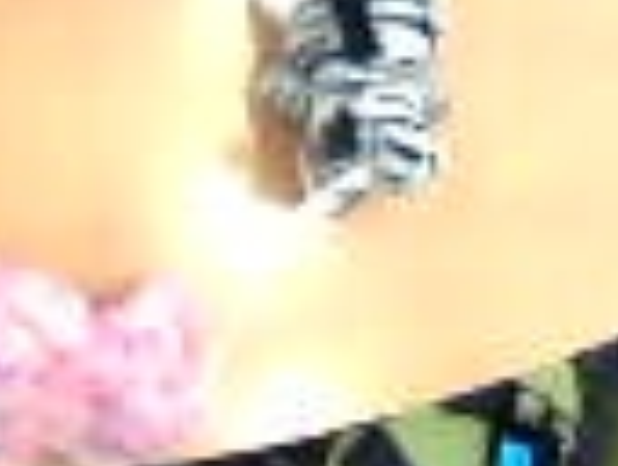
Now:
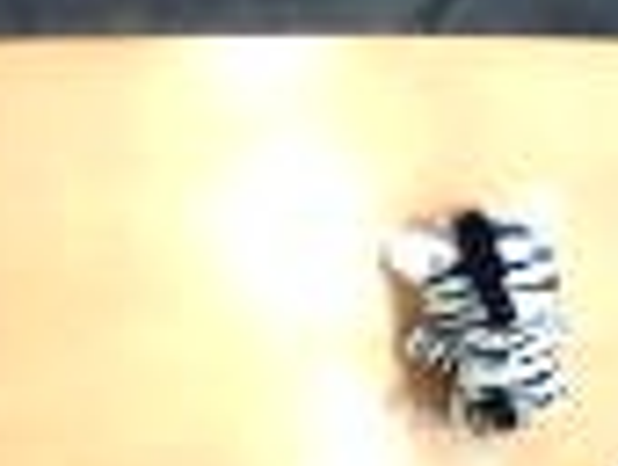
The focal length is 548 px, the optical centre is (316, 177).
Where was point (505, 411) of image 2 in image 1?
[352, 140]
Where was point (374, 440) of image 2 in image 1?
[207, 189]
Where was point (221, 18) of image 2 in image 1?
out of view
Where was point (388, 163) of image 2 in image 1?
out of view
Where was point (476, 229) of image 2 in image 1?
out of view
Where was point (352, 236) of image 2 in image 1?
out of view
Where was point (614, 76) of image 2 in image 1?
out of view
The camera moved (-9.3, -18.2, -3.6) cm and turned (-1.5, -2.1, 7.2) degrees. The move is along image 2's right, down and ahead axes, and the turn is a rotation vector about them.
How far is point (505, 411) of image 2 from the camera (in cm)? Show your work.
Same point in image 1: (352, 140)
Lens distortion: too large to triangulate
Depth by eye: about 33.4 cm
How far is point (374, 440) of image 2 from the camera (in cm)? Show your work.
Same point in image 1: (207, 189)
Lens distortion: too large to triangulate
Depth by eye: about 37.2 cm
